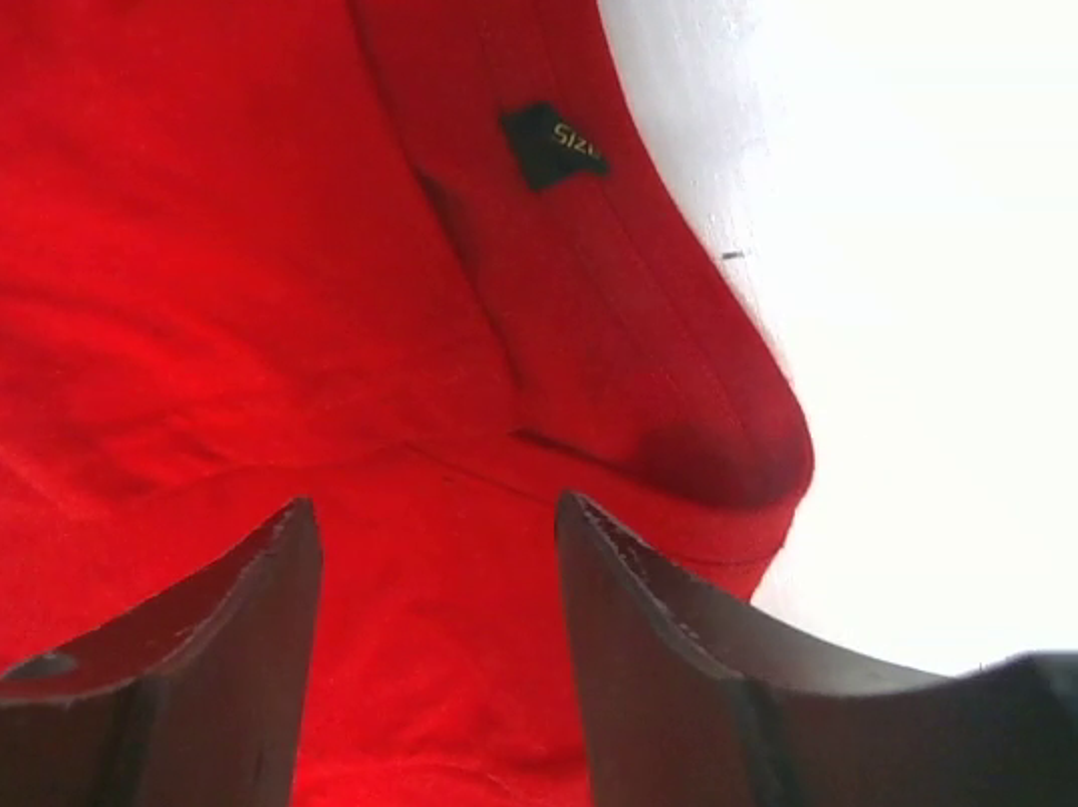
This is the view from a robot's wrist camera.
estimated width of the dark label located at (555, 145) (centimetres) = 1.2
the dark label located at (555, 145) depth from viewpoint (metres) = 0.145
